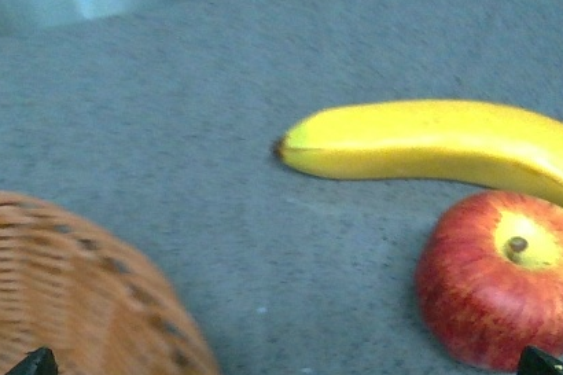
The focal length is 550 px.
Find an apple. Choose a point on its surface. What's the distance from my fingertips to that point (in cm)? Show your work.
Where the fingertips would meet: at (276, 357), depth: about 10.2 cm
Apple: at (512, 276), depth: about 19.8 cm
Forward = object depth - fingertip depth = 19.8 - 10.2 = 9.6 cm
Right of the fingertips: about 9.4 cm
Down from the fingertips: about -0.9 cm
Distance = sqrt(forward^2 + right^2 + down^2) = sqrt(9.6^2 + 9.4^2 + (-0.9)^2) = 13.5 cm
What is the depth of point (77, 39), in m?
0.384
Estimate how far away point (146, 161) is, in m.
0.315
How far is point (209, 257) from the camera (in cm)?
27.9
